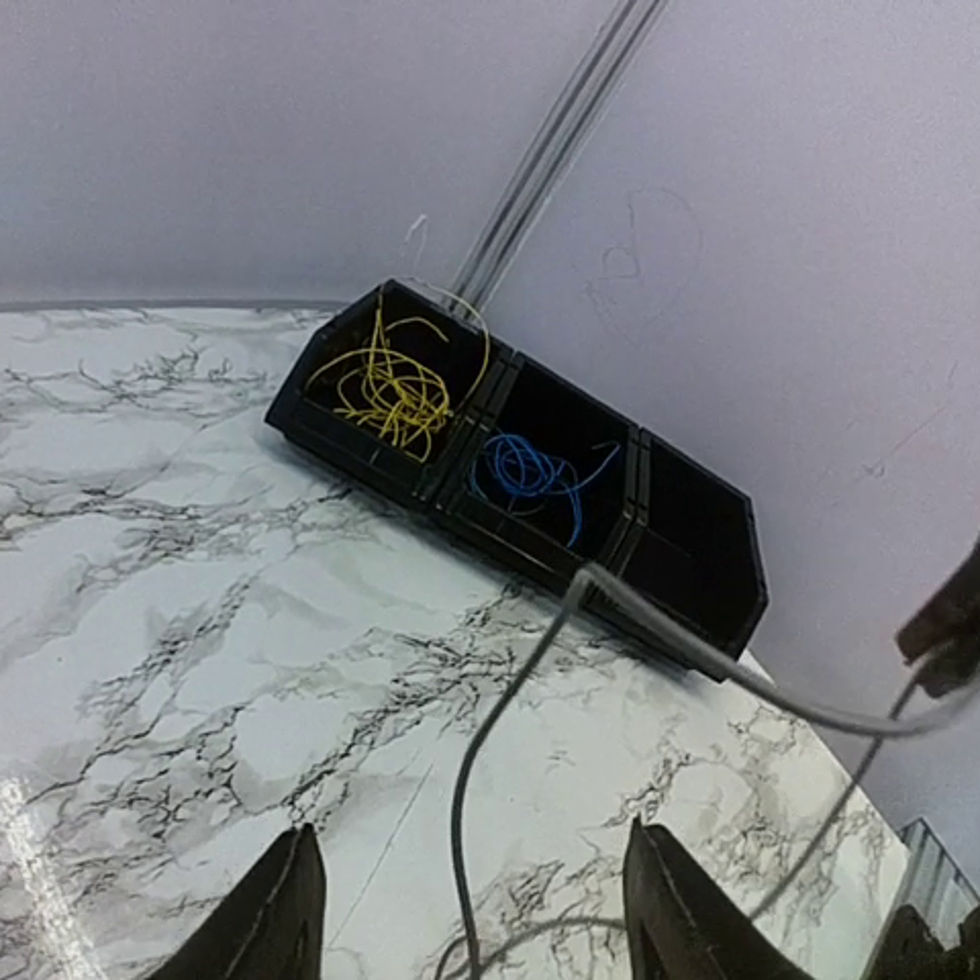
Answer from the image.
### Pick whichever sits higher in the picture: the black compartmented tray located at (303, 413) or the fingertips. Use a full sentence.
The black compartmented tray located at (303, 413) is higher in the picture.

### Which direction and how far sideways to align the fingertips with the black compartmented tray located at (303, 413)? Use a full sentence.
To line the gripper up with the black compartmented tray located at (303, 413), it needs to move 0.108 metres to the left.

